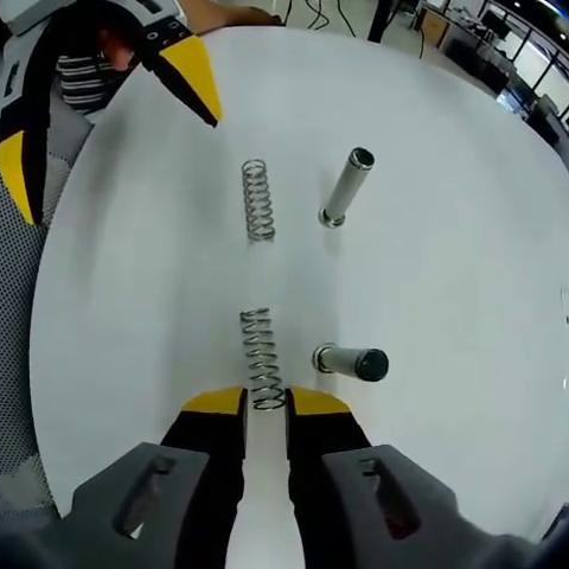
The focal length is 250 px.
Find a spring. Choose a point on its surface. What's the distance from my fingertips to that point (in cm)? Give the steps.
Where the fingertips would meet: at (263, 396), depth ~ 12.5 cm
Spring: at (267, 394), depth ~ 12.0 cm
Ahead = object depth - fingertip depth = 12.0 - 12.5 = -0.5 cm
Right of the fingertips ~ 0.2 cm
Down from the fingertips ~ -0.4 cm
Distance = sqrt(ahead**2 + right**2 + down**2) = sqrt((-0.5)**2 + 0.2**2 + (-0.4)**2) = 0.7 cm
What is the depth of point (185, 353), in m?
0.126
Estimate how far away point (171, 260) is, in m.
0.141
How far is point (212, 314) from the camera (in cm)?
13.2
